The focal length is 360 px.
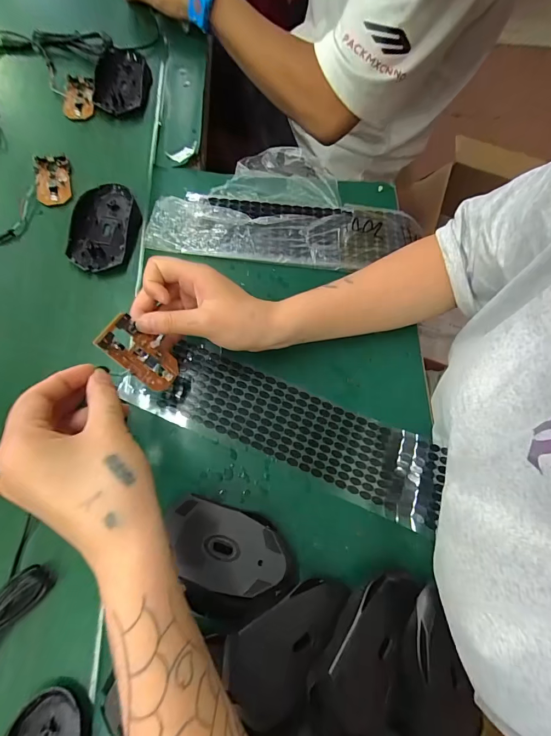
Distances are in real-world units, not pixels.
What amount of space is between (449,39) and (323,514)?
570 millimetres

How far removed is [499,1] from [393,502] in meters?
0.627

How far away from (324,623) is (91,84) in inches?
26.10

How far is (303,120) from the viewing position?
49.3 cm

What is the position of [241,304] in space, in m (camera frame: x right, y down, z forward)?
(-0.029, -0.054, 0.302)

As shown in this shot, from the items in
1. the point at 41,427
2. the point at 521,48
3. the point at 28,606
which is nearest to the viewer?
the point at 41,427

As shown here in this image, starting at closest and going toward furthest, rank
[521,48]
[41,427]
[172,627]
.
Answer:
[172,627], [41,427], [521,48]

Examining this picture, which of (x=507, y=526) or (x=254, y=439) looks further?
(x=254, y=439)

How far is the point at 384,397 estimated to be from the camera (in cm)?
35.9

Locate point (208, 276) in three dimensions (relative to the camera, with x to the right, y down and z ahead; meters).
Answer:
(-0.057, -0.078, 0.305)

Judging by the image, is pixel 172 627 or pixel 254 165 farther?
pixel 254 165

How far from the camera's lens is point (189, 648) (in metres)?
0.182

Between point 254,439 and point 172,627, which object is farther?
point 254,439

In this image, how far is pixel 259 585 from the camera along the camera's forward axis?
0.280m

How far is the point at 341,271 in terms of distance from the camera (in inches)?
15.94

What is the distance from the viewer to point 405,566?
307 millimetres

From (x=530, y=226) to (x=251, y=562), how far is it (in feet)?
1.095

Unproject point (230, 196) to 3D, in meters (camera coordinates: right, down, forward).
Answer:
(-0.054, -0.206, 0.430)

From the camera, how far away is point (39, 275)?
0.737 m

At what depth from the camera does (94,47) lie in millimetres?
490

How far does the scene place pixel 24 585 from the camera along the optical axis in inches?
11.07

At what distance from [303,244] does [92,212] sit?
9.64 inches

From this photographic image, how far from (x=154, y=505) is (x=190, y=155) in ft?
1.359
